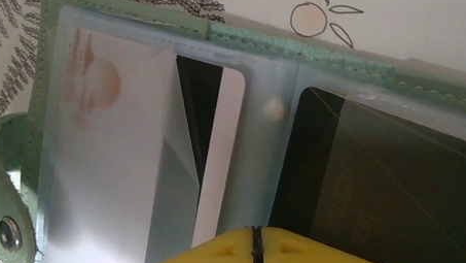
Tapping the metal snap on its left edge sends it which way, toward the centre or away from the centre of the image?
a: away from the centre
b: toward the centre
Answer:
b: toward the centre
Sweeping left in the camera image, does the gripper travel toward or away from the metal snap?
a: away from
b: toward
Answer:
b: toward
Say someone nudges the sage-green folding card holder at (13,137) straight away from the middle of the picture. Would it slide left or right?
a: right
b: left
Answer:
b: left
